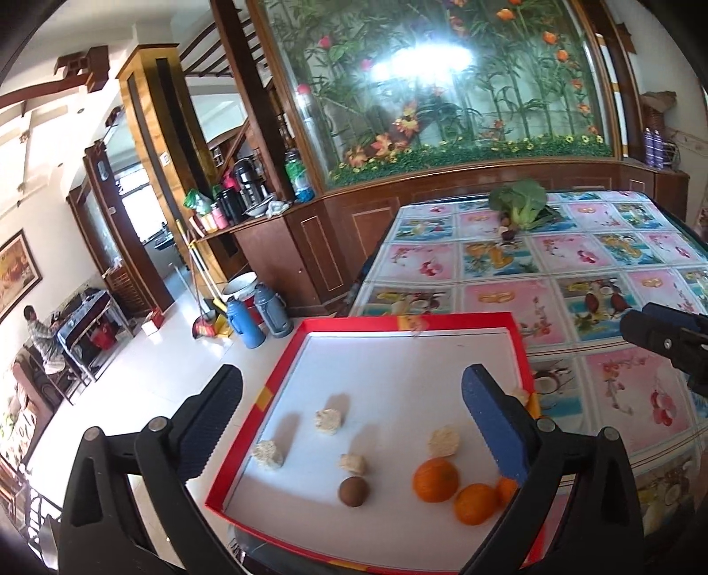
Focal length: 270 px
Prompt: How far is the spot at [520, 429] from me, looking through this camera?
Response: 6.1 cm

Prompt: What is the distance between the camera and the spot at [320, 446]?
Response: 20.9 cm

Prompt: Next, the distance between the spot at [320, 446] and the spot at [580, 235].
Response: 52.8 cm

